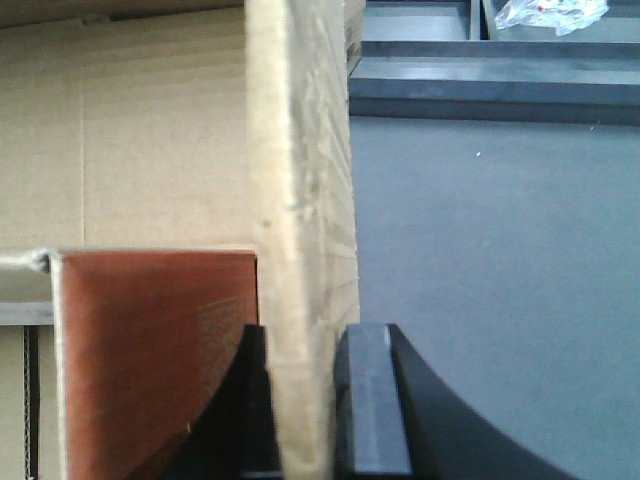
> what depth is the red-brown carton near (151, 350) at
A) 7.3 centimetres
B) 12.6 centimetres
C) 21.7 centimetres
B
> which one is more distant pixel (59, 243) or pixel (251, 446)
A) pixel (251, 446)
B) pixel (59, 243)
B
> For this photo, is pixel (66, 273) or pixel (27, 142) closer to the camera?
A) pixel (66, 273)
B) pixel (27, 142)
A
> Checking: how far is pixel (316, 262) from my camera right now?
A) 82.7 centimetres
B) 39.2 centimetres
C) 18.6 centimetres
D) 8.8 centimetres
D
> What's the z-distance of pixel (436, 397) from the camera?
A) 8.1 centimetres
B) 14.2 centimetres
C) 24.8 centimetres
A
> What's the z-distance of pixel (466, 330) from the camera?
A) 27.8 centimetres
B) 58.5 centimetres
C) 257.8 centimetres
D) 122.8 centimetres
B
